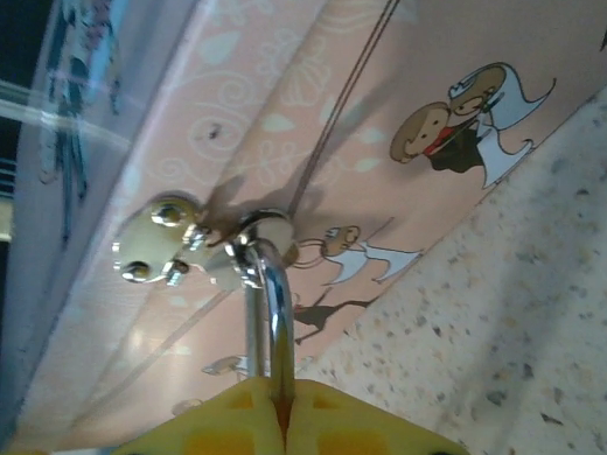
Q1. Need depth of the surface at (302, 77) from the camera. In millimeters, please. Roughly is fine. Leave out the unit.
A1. 69

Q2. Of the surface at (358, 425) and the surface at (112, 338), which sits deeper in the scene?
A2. surface at (112, 338)

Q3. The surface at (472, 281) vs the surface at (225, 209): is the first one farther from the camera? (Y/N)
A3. Y

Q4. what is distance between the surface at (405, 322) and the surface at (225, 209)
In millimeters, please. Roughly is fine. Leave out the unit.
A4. 70

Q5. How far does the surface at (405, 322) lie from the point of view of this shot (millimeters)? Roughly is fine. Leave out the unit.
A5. 129

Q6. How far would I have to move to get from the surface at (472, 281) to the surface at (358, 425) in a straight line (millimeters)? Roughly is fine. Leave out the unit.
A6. 58

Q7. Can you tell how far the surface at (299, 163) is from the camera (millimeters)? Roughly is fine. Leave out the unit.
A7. 82

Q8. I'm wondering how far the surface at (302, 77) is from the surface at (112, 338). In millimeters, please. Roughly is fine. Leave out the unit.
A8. 74

